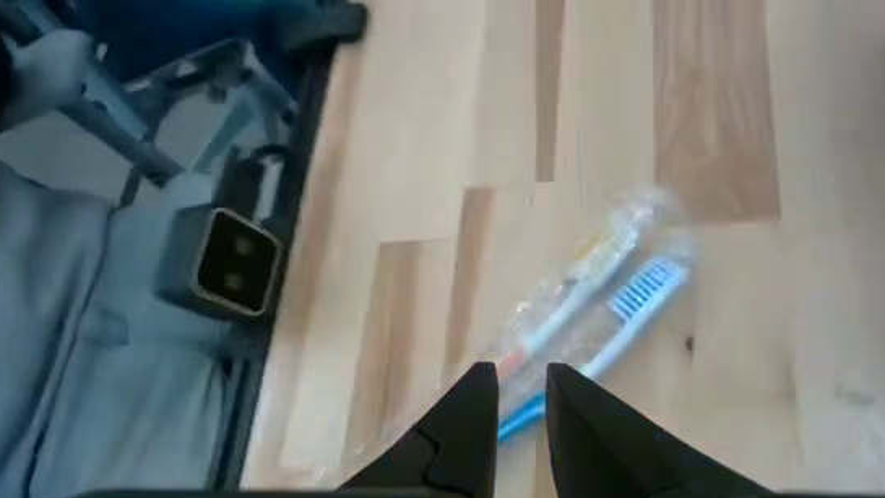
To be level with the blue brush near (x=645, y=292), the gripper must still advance 10.0 cm.
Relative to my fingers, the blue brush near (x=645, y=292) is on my right.
